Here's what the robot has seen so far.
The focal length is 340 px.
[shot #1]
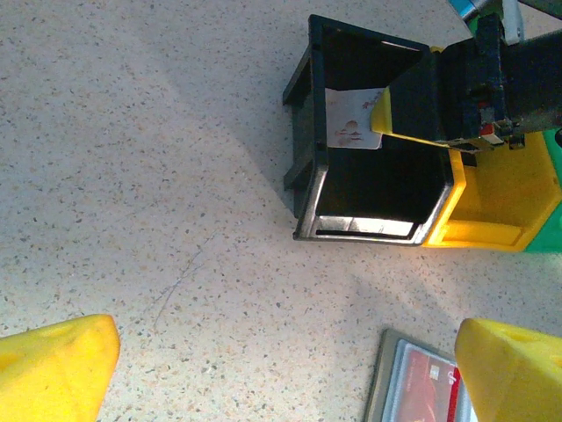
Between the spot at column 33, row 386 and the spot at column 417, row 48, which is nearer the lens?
the spot at column 33, row 386

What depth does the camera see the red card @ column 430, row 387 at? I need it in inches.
about 11 inches

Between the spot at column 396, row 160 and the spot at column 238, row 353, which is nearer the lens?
the spot at column 238, row 353

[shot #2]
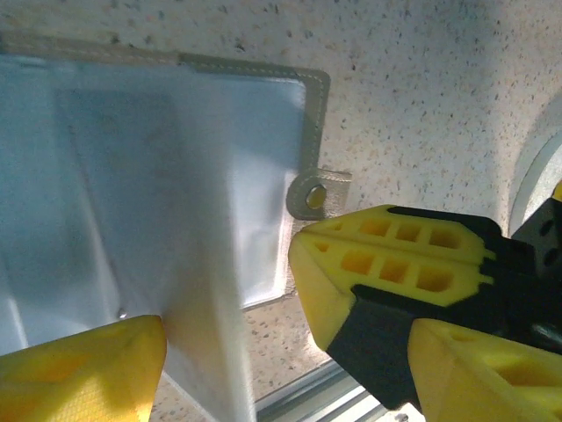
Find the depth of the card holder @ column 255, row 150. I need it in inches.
about 5 inches

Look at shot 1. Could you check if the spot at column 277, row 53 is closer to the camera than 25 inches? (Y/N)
Y

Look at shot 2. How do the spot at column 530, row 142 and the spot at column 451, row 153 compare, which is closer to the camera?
the spot at column 451, row 153

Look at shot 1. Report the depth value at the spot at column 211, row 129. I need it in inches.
about 12 inches

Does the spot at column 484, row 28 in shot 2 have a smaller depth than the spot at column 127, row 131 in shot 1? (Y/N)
Y

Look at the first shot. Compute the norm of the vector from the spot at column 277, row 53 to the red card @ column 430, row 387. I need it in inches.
about 14 inches

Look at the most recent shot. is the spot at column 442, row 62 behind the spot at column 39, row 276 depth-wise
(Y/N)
Y

